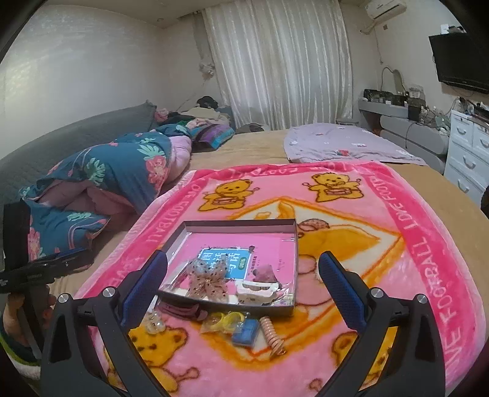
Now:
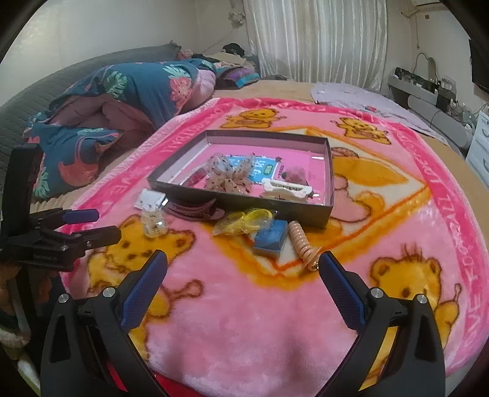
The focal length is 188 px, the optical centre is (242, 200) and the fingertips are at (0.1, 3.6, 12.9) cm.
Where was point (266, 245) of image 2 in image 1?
[241, 342]
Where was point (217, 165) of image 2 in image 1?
[196, 269]
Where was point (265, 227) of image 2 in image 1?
[238, 330]
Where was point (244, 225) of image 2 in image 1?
[222, 327]
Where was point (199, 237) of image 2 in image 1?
[191, 334]
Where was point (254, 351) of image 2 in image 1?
out of view
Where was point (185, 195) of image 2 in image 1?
[174, 299]
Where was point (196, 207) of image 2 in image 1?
[184, 308]
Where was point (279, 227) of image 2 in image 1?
[250, 326]
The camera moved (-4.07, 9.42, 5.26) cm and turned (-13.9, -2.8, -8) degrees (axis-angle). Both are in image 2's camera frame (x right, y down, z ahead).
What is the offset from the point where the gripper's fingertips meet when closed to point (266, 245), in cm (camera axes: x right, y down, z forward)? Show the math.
In image 1: (241, 342)
Lens distortion: too large to triangulate
Estimated depth ≈ 20.1 cm
Right of the camera = (x − centre x) × depth ÷ focal length = (266 − 242) × 20.1 ÷ 188 = 2.6 cm
Down from the camera = (y − centre y) × depth ÷ focal length = (245 − 200) × 20.1 ÷ 188 = 4.8 cm
Offset = (right, down, depth) − fingertips = (2.6, 4.8, 20.1) − (0.1, 3.6, 12.9) = (2.5, 1.2, 7.2) cm
Between the fingers? no
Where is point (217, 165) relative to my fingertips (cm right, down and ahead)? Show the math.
In image 1: (196, 269)
Lens distortion: too large to triangulate
Estimated depth ≈ 31.3 cm
Right of the camera ≈ -4.3 cm
Down from the camera ≈ -6.0 cm
Offset = (right, down, depth) − fingertips = (-4.3, -6.0, 31.3) − (0.1, 3.6, 12.9) = (-4.4, -9.6, 18.4) cm
Between the fingers? no
